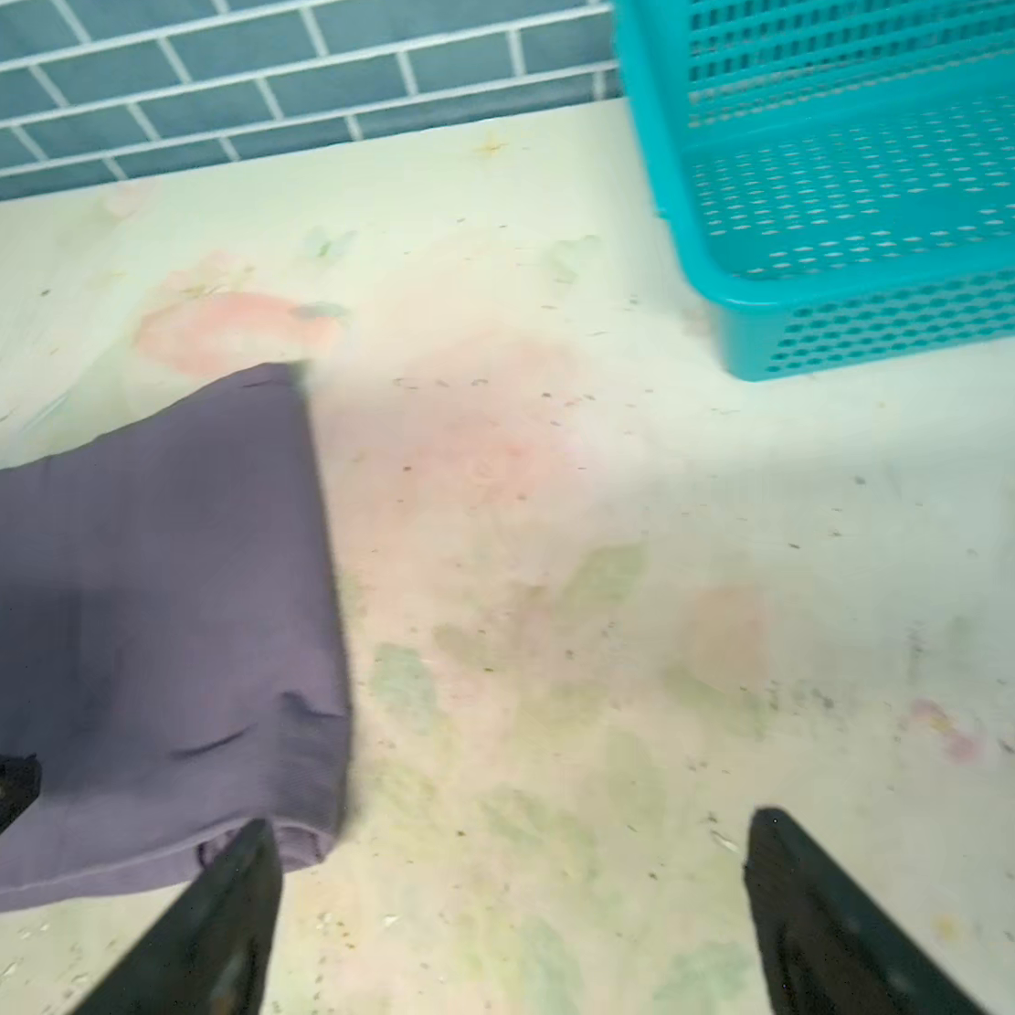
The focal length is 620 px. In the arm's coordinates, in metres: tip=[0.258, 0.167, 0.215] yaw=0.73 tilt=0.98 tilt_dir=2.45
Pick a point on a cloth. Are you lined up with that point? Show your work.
Cloth: pixel (122, 617)
Going straight down, the gripper lands at: (605, 846)
Gap right in the picture ≈ -0.275 m
Gap up in the picture ≈ 0.114 m
Picture right, in the arm's axes = (cos(yaw), sin(yaw)) = (cos(0.73), sin(0.73)) = (0.745, 0.667)
Picture up, in the arm's axes = (-sin(yaw), cos(yaw)) = (-0.667, 0.745)
Move = gap right × picture right + gap up × picture up = -0.275 × (0.745, 0.667) + 0.114 × (-0.667, 0.745) = (-0.281, -0.098) m
New position = tip + move = (0.258, 0.167) + (-0.281, -0.098) = (-0.023, 0.069) m
Length of the move = √((-0.281)² + (-0.098)²) = 0.298 m
Lined up (within 0.02 m)? 0.298 ≥ 0.02, so no
